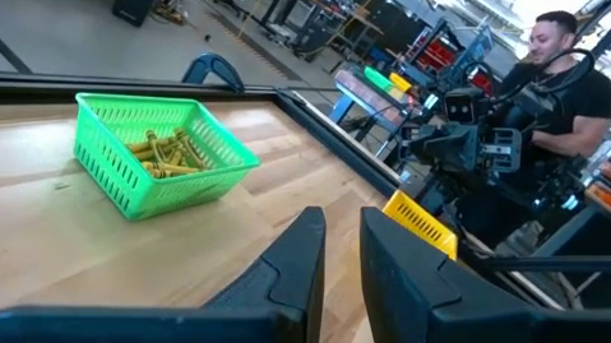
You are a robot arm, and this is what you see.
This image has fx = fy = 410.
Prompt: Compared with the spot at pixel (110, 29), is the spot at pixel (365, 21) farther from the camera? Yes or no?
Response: Yes.

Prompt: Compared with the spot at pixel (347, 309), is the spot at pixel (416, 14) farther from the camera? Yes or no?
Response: Yes.

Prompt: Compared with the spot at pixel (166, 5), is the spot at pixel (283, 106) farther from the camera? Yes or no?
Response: No.

